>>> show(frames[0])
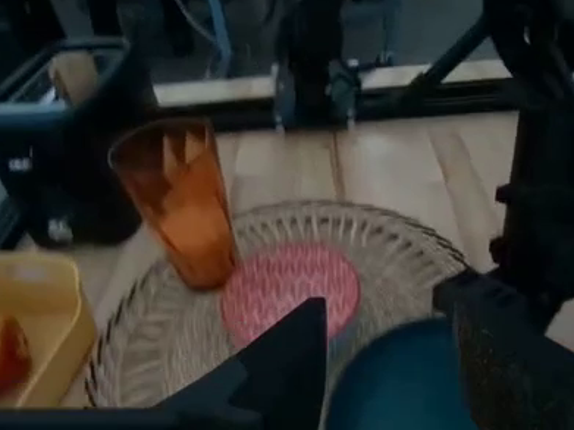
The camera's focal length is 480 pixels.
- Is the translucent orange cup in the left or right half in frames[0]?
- Left
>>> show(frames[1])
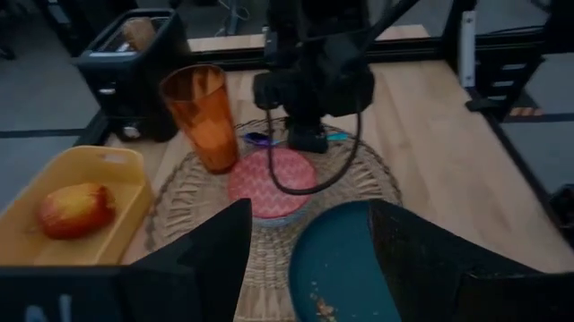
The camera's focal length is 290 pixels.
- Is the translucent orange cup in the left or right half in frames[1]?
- Left
